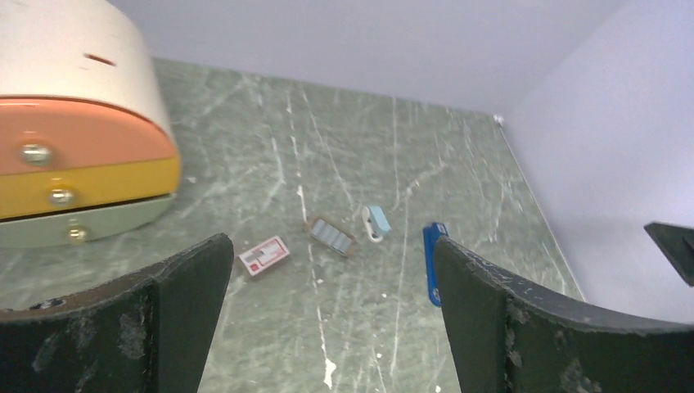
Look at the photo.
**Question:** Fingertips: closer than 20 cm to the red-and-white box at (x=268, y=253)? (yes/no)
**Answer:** no

